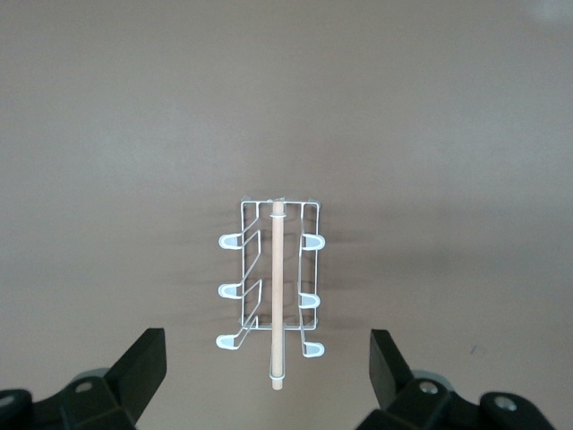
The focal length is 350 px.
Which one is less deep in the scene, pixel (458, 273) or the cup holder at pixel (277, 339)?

cup holder at pixel (277, 339)

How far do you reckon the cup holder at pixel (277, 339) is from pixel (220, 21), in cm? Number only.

50.2

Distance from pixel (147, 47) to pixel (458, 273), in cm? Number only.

66.0

